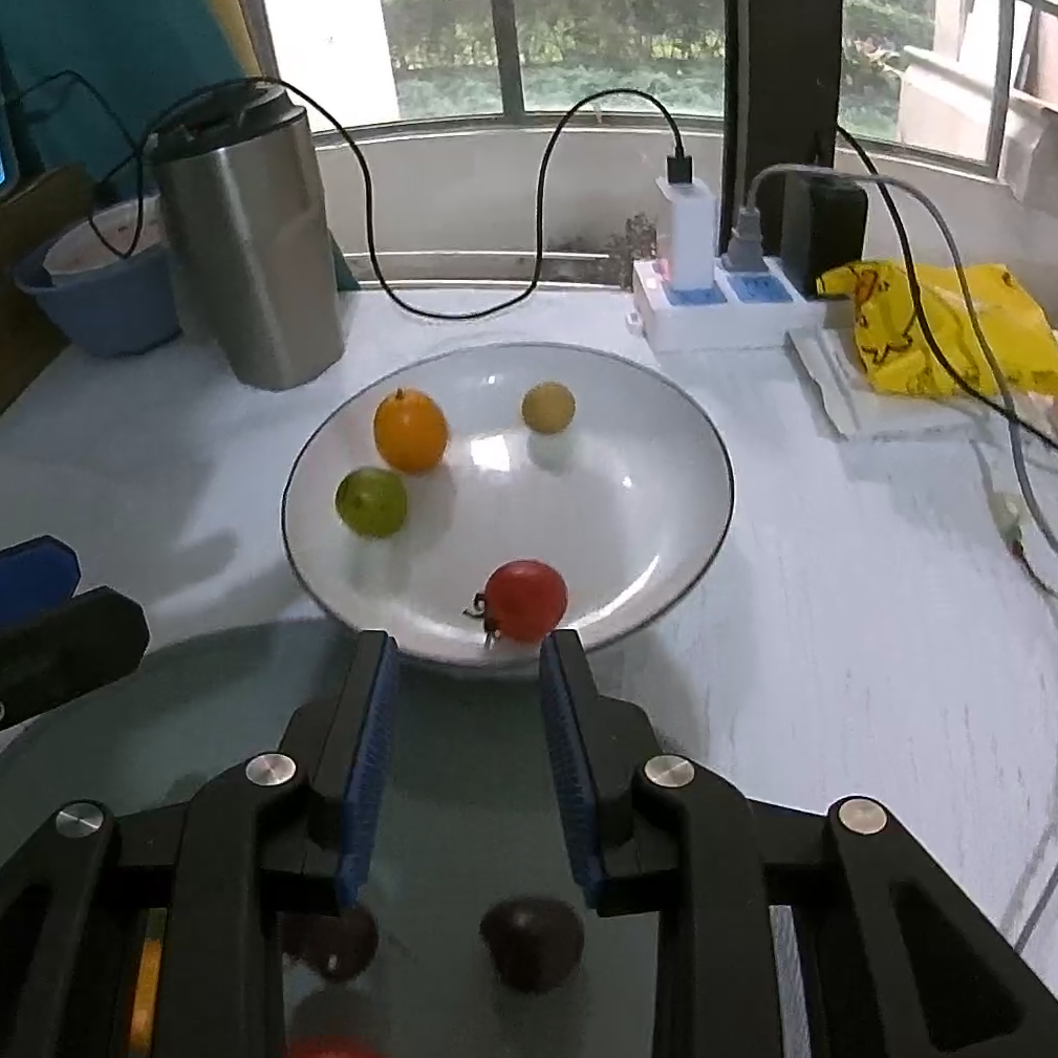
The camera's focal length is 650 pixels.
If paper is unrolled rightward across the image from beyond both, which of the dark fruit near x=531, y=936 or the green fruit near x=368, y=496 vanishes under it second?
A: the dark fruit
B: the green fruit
A
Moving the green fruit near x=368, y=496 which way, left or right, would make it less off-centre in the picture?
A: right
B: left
A
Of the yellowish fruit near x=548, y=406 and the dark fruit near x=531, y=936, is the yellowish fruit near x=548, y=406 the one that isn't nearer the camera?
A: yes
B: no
A
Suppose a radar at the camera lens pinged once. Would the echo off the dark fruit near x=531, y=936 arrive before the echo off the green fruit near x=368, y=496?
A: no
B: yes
B
